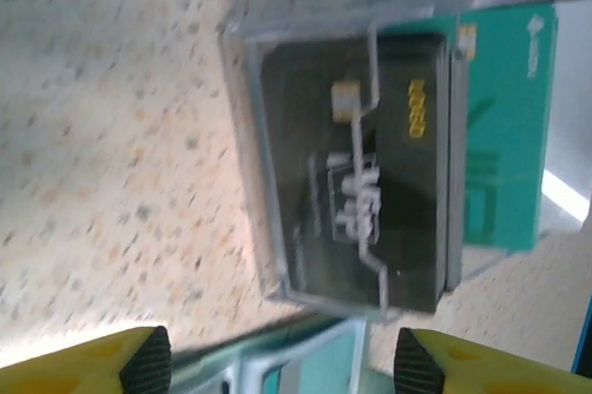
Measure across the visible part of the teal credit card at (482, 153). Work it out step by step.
Actual size ≈ 8.9 cm
Edge pixels: (468, 10), (492, 246)
Apparent size = √((492 - 468)² + (246 - 10)²) = 237 px
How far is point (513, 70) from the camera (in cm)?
15.3
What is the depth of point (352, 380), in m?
0.221
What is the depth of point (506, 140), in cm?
16.2
